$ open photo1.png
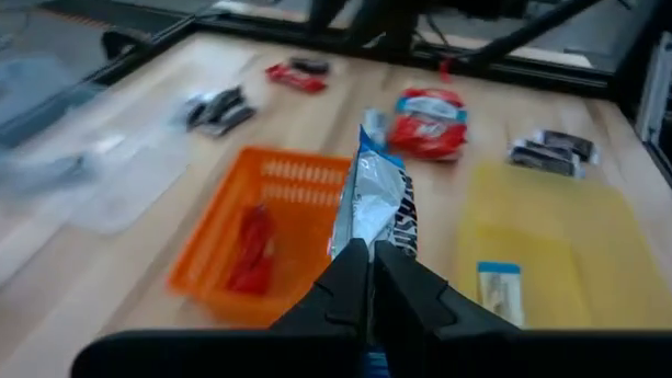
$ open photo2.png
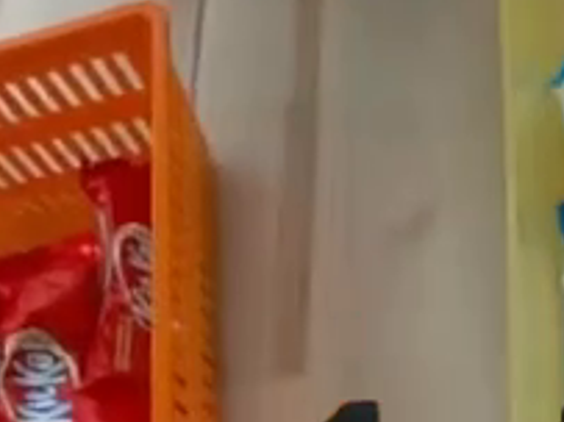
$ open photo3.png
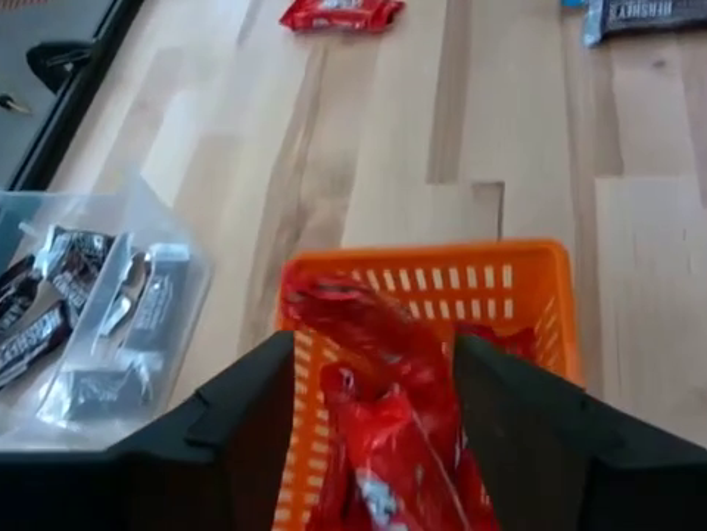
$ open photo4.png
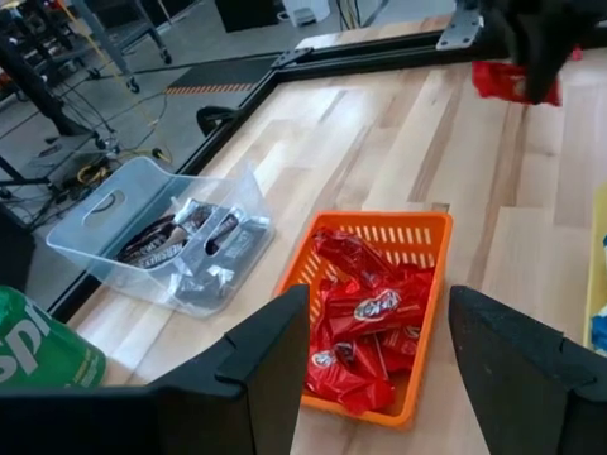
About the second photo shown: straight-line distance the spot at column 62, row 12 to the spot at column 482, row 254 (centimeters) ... 19
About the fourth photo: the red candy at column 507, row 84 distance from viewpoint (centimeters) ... 34
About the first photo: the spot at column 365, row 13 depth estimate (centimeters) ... 23
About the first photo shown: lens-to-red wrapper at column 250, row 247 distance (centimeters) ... 28
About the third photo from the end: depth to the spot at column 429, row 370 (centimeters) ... 24
